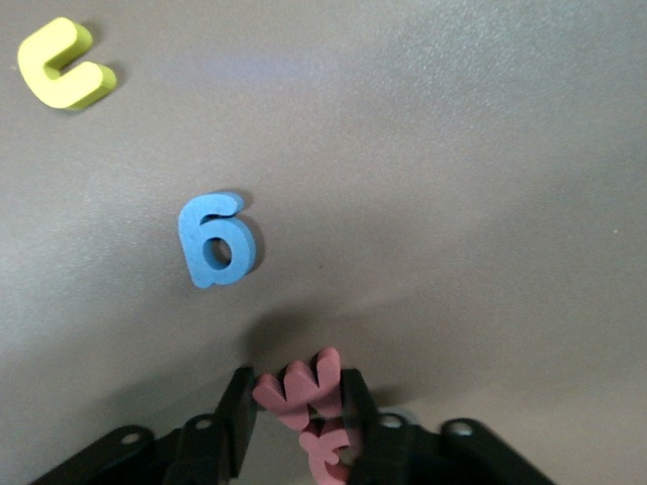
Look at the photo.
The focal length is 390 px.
At what distance from the camera does the surface at (542,422) appear? Round it.
Answer: 16 cm.
What's the distance to the red letter at (308,389) from the camera position? Round it.
Answer: 15 cm.
The surface at (523,188) is how far from the camera? Round it.
Answer: 14 cm.
Answer this for the image: the surface at (622,453) closer to the camera than the surface at (623,204)? Yes or no?
Answer: No.
Guess how far the surface at (516,277) is from the lens. Round it.
Answer: 14 cm.
What's the distance from my viewpoint to the surface at (209,322)? Round it.
Answer: 15 cm.
I'd like to know the distance between the red letter at (308,389) and the surface at (622,453). Round it.
Answer: 13 cm.
